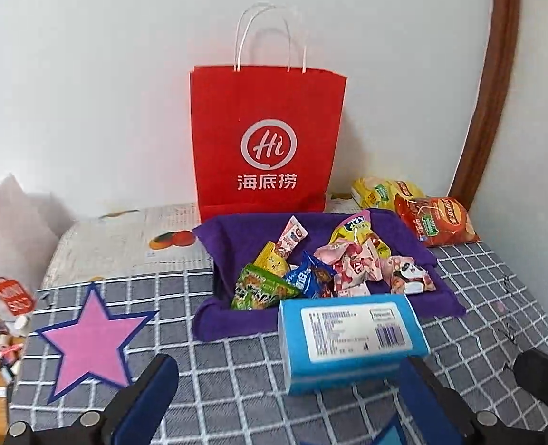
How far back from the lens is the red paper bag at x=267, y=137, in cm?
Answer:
Close to 42.7 centimeters.
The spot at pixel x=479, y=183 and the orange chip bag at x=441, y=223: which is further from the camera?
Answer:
I'd go with the spot at pixel x=479, y=183.
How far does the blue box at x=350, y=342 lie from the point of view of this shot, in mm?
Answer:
Its depth is about 265 millimeters.
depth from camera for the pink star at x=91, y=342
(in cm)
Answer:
Somewhere near 29.8 centimeters.
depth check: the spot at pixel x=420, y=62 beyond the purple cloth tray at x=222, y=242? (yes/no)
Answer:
Yes.
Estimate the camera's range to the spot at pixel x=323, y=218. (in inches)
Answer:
Its depth is about 19.7 inches.
